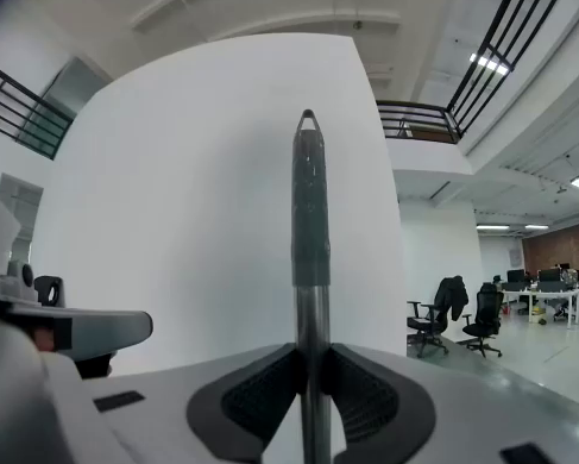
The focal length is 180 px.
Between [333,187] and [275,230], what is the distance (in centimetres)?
13.7

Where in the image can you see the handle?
(310, 244)

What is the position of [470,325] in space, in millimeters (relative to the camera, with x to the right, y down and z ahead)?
(3101, 1546, 1889)

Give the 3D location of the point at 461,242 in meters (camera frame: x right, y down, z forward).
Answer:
(3.410, 0.105, 2.603)

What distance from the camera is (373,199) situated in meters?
0.31

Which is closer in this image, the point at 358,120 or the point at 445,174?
the point at 358,120

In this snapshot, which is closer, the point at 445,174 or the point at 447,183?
the point at 445,174

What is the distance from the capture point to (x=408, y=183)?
2.56 meters

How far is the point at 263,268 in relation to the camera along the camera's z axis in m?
0.32

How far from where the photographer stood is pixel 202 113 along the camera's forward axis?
0.49m

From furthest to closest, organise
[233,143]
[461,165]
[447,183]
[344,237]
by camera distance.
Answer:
[447,183], [461,165], [233,143], [344,237]

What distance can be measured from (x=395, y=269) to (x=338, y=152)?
0.836 ft

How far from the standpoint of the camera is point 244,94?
0.47 metres

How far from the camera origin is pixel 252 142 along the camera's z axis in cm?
40.6

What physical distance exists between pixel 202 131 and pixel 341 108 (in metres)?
0.38

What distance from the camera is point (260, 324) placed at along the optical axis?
0.30 m

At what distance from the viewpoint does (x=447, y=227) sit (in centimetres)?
273.8

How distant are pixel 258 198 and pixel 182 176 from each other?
0.24m
